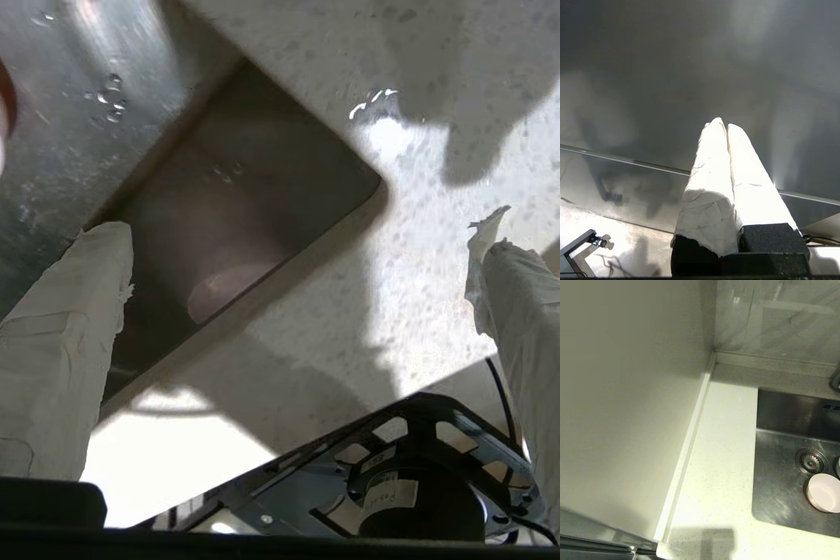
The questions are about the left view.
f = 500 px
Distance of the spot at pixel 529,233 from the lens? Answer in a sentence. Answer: The camera depth at the spot at pixel 529,233 is 17.9 cm.
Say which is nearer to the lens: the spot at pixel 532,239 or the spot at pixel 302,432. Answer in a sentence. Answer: Depth-wise, of the spot at pixel 532,239 and the spot at pixel 302,432, the nearer is the spot at pixel 532,239.
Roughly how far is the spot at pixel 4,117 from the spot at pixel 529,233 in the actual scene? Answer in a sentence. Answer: The Euclidean distance from the spot at pixel 4,117 to the spot at pixel 529,233 measures 36.0 cm.
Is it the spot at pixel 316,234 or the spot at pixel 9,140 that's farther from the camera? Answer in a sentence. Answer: When the spot at pixel 316,234 and the spot at pixel 9,140 are compared by camera distance, the farther is the spot at pixel 9,140.
